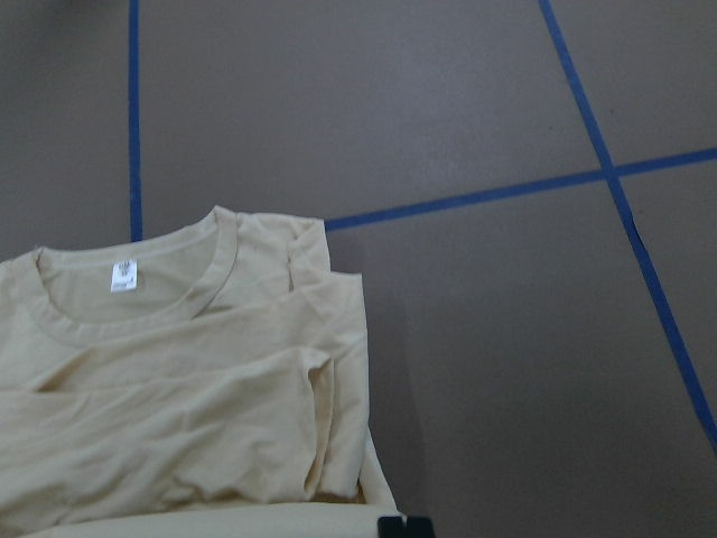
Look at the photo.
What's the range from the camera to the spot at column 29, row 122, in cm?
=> 49.0 cm, roughly.
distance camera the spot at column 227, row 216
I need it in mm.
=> Looks like 421 mm.
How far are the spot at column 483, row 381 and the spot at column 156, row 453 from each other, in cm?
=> It's about 23.7 cm.
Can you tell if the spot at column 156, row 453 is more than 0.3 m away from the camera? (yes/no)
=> Yes.
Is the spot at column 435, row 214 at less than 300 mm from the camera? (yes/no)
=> No.
